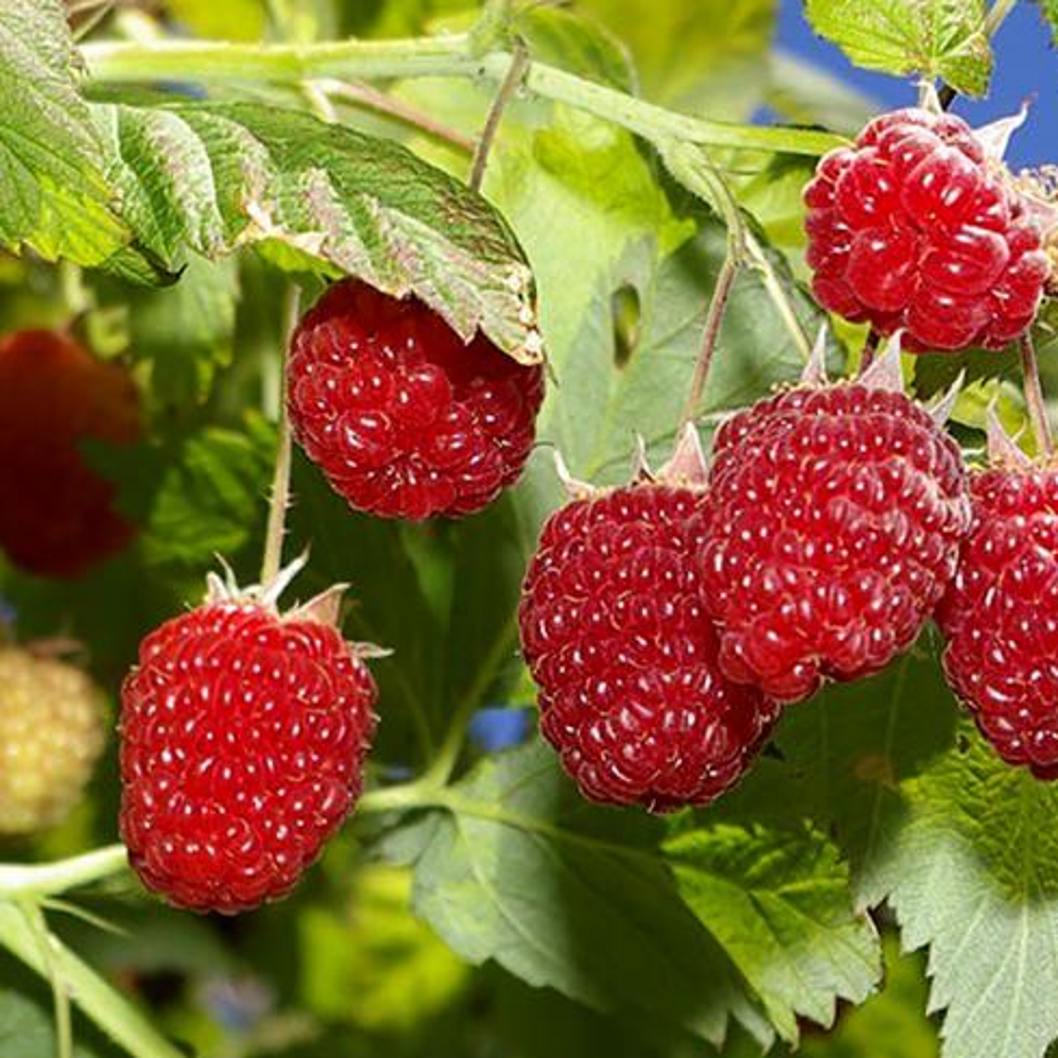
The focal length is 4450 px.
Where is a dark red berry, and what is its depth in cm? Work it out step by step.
Location: (239, 749)
Edge pixels: (191, 907), (284, 615)
Apparent size = √((284 − 191)² + (907 − 615)²) = 306 px
True size ≈ 2.2 cm
Depth = focal length × true size ÷ apparent size = 4450 × 2.2 ÷ 306 = 32.0 cm
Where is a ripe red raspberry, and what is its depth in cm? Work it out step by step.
Location: (635, 650)
Edge pixels: (598, 494), (671, 810)
Apparent size = √((671 − 598)² + (810 − 494)²) = 324 px
True size ≈ 2.3 cm
Depth = focal length × true size ÷ apparent size = 4450 × 2.3 ÷ 324 = 31.6 cm
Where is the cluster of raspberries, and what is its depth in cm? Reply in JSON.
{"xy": [849, 591], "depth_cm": 30.0}
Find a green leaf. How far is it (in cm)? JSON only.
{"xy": [963, 870], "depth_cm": 32.9}
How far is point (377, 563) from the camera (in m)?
0.371
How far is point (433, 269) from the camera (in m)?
0.301
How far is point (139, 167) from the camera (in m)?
0.306
